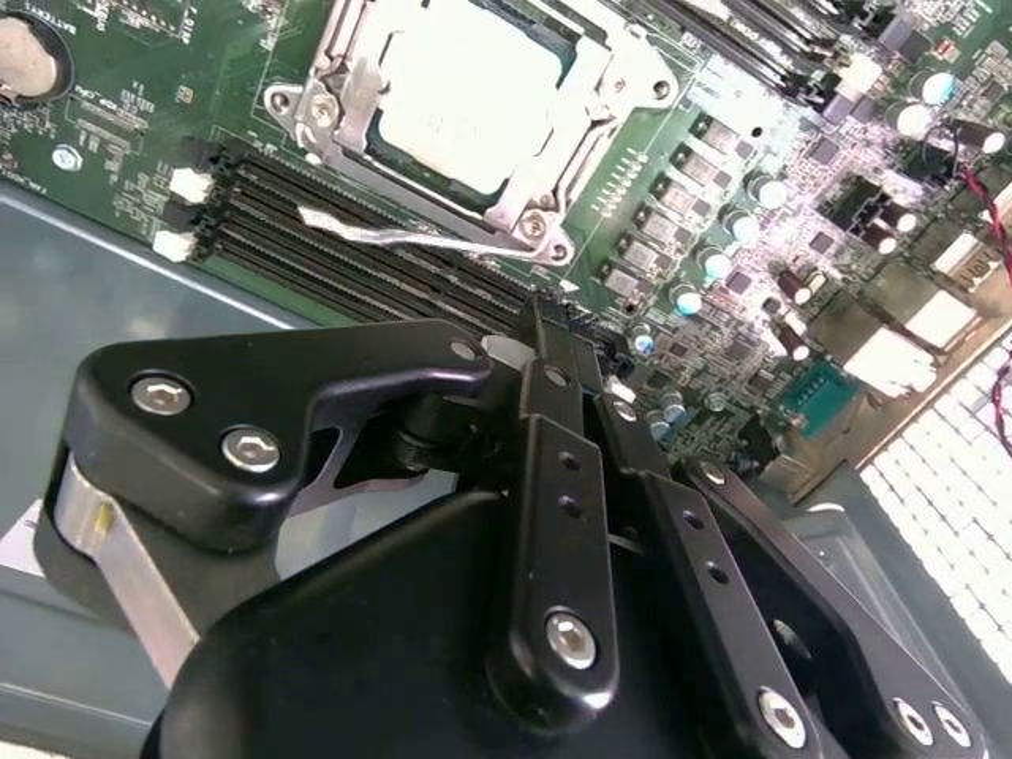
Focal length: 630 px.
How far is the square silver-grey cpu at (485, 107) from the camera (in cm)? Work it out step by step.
Physical size ≈ 4.8 cm
Opposite edges: (391, 43), (539, 144)
Size in pixels = sqrt((539 - 391)^2 + (144 - 43)^2) = 179 px
Distance = focal length * physical size / size in pixels = 630 * 4.8 / 179 = 16.9 cm
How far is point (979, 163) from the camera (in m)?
0.188
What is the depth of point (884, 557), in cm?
18.3
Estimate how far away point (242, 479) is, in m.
0.068
